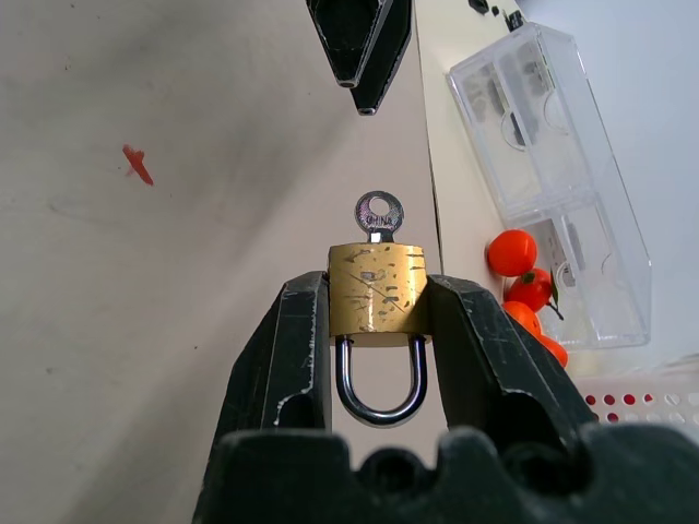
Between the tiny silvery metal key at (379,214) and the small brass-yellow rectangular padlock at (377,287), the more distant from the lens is the tiny silvery metal key.
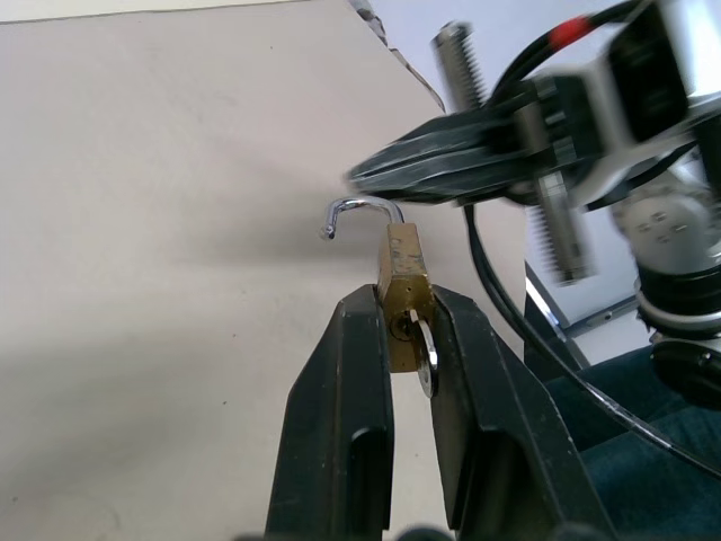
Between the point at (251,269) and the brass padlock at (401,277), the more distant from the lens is the point at (251,269).
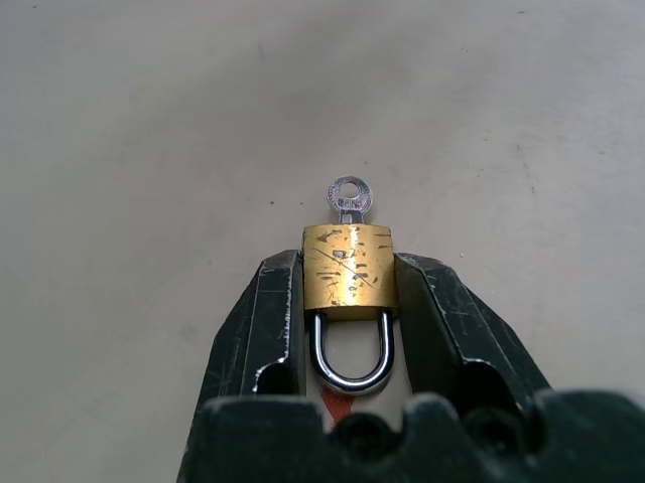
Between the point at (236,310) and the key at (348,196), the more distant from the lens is the key at (348,196).
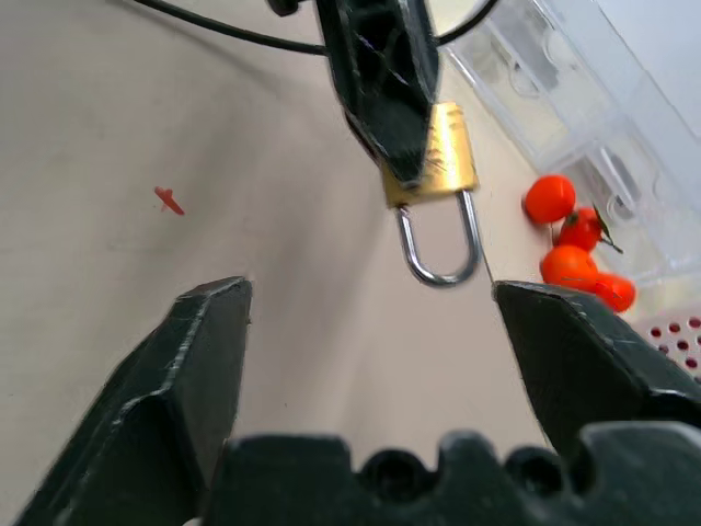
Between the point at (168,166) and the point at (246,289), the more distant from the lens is the point at (168,166).
